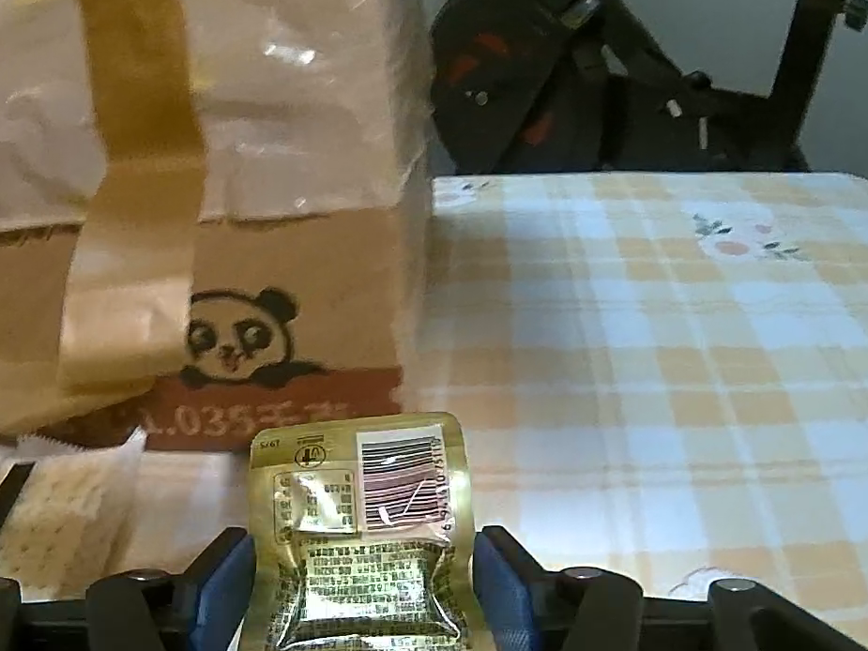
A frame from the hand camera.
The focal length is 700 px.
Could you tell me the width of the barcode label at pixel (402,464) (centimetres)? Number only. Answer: 1.7
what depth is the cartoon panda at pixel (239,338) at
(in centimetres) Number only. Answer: 20.4
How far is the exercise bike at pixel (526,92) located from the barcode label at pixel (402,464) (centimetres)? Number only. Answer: 121.6
